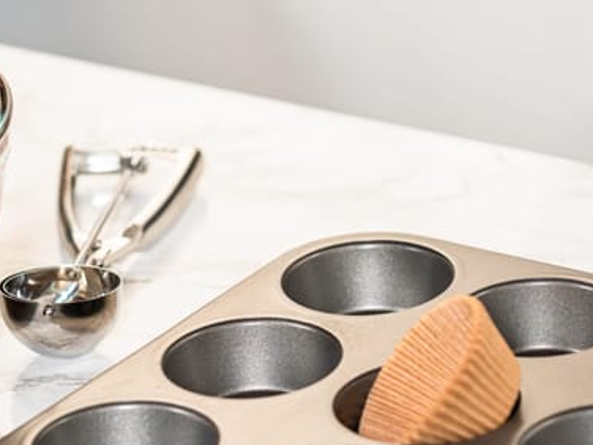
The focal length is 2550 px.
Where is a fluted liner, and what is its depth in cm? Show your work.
Pixel: (443, 379)
Edges: (377, 439), (499, 332)
Apparent size = sqrt((499 - 377)^2 + (439 - 332)^2) = 162 px
Physical size: about 6.2 cm
Depth = focal length * physical size / apparent size = 2550 * 6.2 / 162 = 97.6 cm
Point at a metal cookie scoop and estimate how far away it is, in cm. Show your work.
Pixel: (87, 280)
Edges: (29, 346), (161, 149)
Apparent size = sqrt((161 - 29)^2 + (346 - 149)^2) = 237 px
Physical size: about 10.4 cm
Depth = focal length * physical size / apparent size = 2550 * 10.4 / 237 = 111.9 cm
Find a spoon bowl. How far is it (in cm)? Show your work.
Pixel: (60, 306)
Edges: (2, 311), (117, 302)
Apparent size = sqrt((117 - 2)^2 + (311 - 302)^2) = 115 px
Physical size: about 4.9 cm
Depth = focal length * physical size / apparent size = 2550 * 4.9 / 115 = 108.7 cm
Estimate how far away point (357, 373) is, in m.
1.022
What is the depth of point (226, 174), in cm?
129.4
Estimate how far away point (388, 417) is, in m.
0.982
